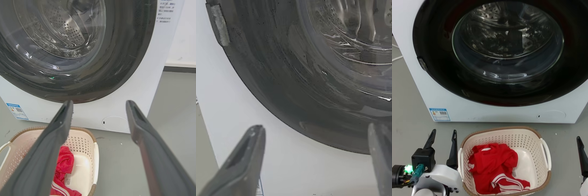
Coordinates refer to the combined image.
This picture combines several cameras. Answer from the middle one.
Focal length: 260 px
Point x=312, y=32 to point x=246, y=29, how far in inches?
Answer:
~3.6 in
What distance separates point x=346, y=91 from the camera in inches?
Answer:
~15.7 in
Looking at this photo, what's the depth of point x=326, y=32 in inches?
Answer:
~15.4 in
